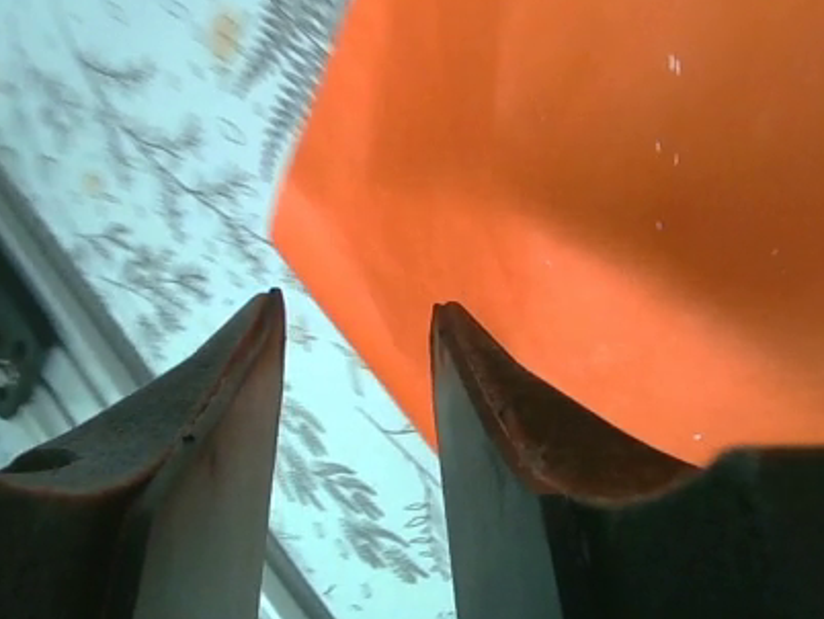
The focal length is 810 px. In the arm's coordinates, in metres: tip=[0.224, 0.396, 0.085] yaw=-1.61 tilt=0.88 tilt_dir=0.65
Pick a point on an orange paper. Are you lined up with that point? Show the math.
Orange paper: at (669, 101)
Where the gripper would land if lowered vertically: (524, 240)
Offset right in the picture ~ 0.033 m
Offset up in the picture ~ 0.036 m
Picture right, in the arm's axes = (cos(yaw), sin(yaw)) = (cos(-1.61), sin(-1.61)) = (-0.039, -0.999)
Picture up, in the arm's axes = (-sin(yaw), cos(yaw)) = (0.999, -0.039)
Move = offset right * picture right + offset up * picture up = 0.033 * (-0.039, -0.999) + 0.036 * (0.999, -0.039) = (0.035, -0.034) m
New position = tip + move = (0.224, 0.396) + (0.035, -0.034) = (0.259, 0.362) m
Length of the move = sqrt(0.035**2 + (-0.034)**2) = 0.049 m
Lined up (within 0.02 m)? 0.049 >= 0.02, so no
